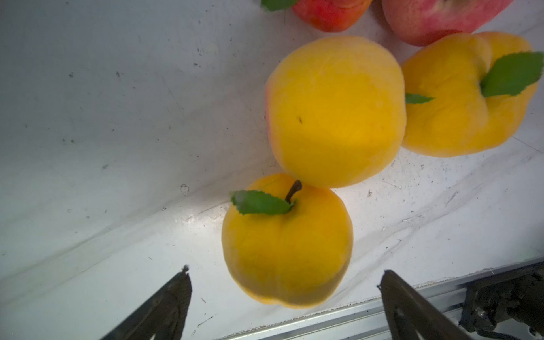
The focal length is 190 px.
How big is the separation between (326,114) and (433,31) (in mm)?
105

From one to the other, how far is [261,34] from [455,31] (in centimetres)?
11.9

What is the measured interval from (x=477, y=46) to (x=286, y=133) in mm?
117

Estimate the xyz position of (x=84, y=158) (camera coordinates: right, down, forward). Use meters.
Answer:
(-0.124, -0.007, 0.120)

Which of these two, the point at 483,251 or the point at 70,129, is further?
the point at 483,251

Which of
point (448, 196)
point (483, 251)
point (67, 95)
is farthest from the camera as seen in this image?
point (483, 251)

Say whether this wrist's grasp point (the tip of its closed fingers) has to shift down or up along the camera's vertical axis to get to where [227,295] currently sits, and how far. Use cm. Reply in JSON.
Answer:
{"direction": "down", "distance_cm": 5.1}

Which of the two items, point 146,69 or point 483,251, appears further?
point 483,251

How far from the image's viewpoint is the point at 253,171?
14.7cm

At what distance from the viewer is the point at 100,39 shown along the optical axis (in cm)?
11.0

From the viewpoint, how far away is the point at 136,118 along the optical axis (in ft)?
0.401

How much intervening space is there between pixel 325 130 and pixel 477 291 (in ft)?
1.064

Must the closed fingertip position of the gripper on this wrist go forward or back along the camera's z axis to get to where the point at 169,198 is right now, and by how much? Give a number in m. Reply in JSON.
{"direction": "forward", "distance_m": 0.042}

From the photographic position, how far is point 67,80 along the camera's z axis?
11.1 centimetres

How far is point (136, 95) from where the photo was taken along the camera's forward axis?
0.393 feet

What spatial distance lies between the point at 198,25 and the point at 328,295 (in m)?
0.166

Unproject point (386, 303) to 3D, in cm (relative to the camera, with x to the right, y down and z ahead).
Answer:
(4.8, 5.7, 8.6)

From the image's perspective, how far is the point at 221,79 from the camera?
5.06 inches

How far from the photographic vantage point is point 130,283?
0.144m

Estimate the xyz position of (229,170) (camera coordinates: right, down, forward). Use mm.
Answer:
(-37, 0, 143)

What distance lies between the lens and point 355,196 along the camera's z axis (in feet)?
0.572

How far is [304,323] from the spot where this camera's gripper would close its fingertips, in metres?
0.138

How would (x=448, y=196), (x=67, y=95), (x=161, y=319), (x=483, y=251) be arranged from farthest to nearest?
1. (x=483, y=251)
2. (x=448, y=196)
3. (x=67, y=95)
4. (x=161, y=319)

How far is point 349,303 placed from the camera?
201 millimetres

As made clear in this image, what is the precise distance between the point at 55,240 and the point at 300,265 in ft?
0.534

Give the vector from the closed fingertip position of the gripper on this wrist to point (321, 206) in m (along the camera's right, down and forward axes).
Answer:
(0.023, -0.032, 0.009)
